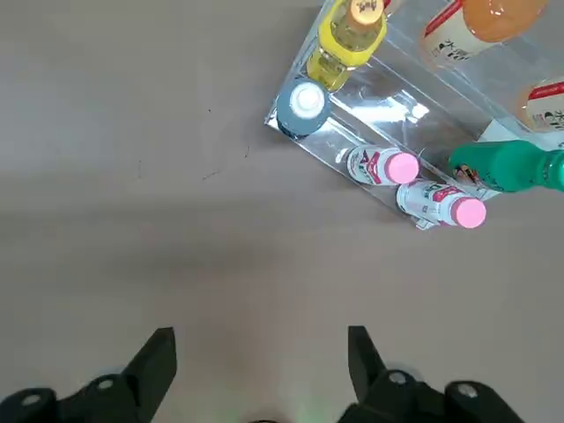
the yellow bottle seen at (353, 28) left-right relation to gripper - Right
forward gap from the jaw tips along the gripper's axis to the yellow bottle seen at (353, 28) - 17.5 cm
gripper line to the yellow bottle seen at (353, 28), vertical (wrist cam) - 20.2 cm up
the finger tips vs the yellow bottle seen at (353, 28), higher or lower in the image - Lower
